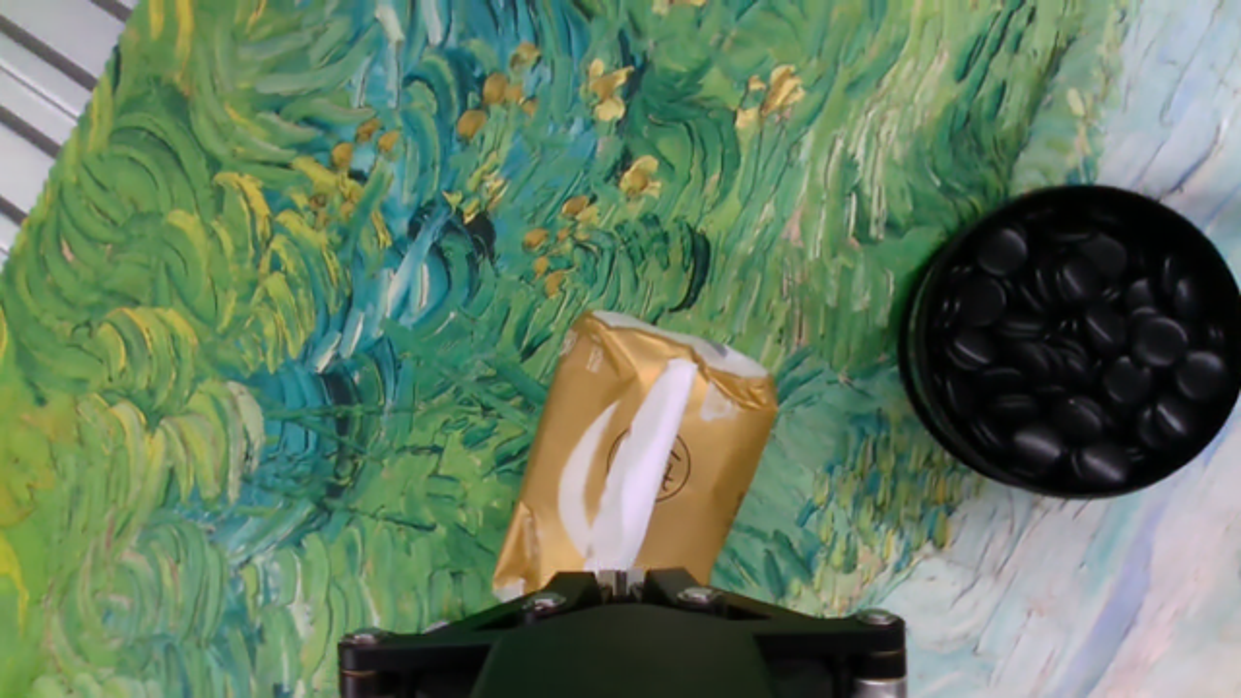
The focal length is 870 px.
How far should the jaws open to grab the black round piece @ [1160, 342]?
Roughly 2.1 centimeters
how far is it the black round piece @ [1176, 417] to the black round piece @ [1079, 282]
Roughly 6.8 centimeters
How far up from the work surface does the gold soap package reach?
Roughly 9.7 centimeters
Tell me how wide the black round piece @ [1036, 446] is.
Roughly 1.9 centimeters
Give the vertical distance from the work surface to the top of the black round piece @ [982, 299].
Roughly 4.4 centimeters
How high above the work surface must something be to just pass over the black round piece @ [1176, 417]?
Roughly 4.5 centimeters
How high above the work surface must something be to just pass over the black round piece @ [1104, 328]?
Roughly 4.4 centimeters
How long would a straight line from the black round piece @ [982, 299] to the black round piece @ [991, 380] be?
Roughly 3.5 centimeters
